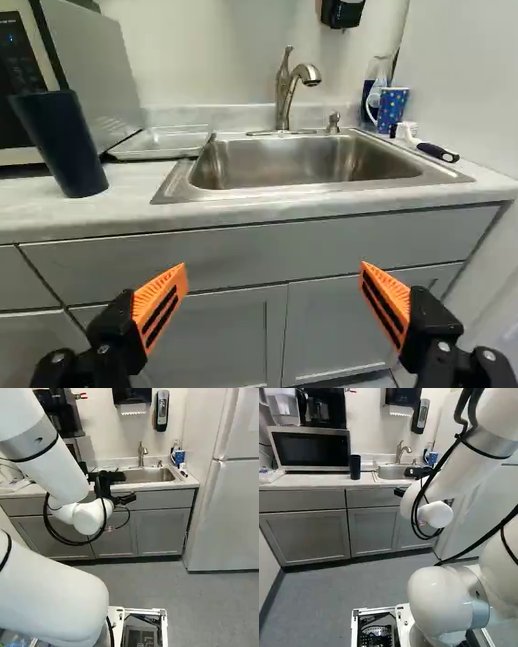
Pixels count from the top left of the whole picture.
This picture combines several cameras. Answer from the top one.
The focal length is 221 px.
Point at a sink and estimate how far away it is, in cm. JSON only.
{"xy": [178, 185], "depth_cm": 43.7}
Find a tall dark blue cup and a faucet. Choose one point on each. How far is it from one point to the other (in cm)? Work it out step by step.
Tall dark blue cup: pixel (62, 141), depth: about 34.3 cm
Faucet: pixel (286, 95), depth: about 71.0 cm
Difference across the image: about 47.1 cm
Depth difference = 71.0 - 34.3 = 36.7 cm
Distance = sqrt(difference across the image^2 + depth difference^2) = sqrt(47.1^2 + 36.7^2) = 59.7 cm
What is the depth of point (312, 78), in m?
0.546
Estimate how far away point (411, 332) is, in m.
0.115
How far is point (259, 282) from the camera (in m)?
0.479
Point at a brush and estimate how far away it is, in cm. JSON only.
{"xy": [428, 148], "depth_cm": 59.2}
